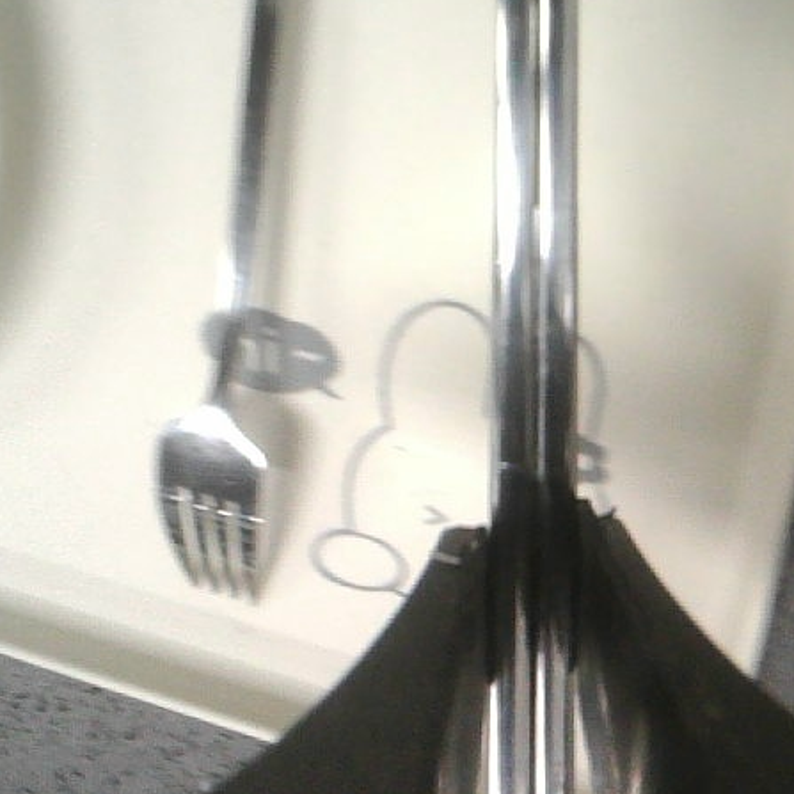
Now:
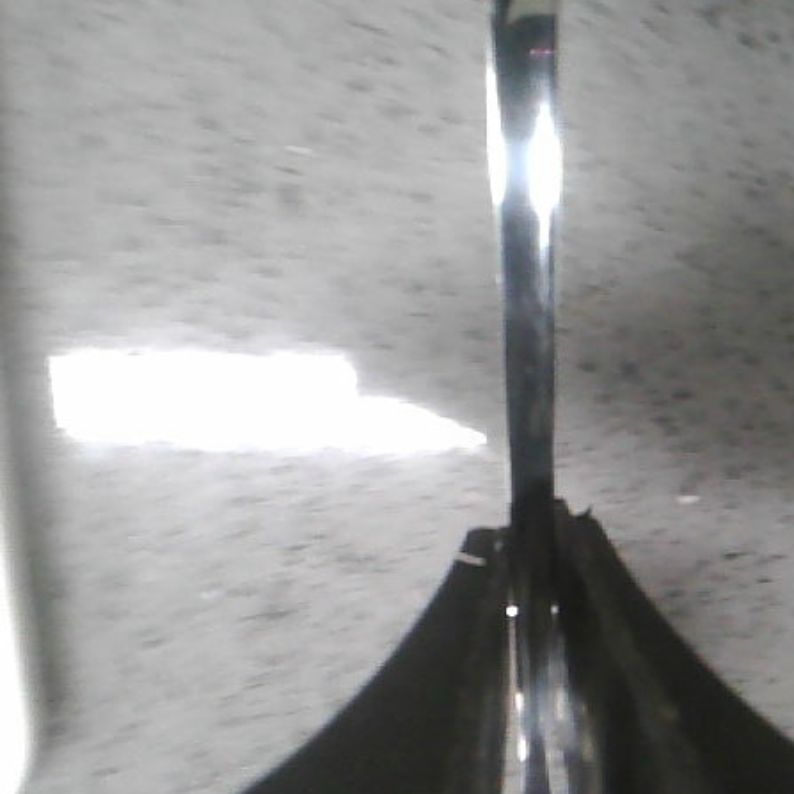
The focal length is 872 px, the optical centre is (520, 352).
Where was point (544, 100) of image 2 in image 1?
moved
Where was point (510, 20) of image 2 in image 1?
moved
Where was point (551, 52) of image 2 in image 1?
moved
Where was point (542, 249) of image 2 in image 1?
moved
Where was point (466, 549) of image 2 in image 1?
on the gripper
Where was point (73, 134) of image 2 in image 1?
out of view
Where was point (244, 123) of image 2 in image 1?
out of view
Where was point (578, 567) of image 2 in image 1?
on the gripper
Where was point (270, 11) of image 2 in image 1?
out of view
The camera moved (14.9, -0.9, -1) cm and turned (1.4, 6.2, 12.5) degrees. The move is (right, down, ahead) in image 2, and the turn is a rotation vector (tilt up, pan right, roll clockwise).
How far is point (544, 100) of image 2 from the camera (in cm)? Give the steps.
In image 1: it moved, so can't triangulate
Estimated depth ≈ 8.0 cm
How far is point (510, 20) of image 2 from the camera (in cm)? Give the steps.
In image 1: it moved, so can't triangulate
Estimated depth ≈ 7.6 cm
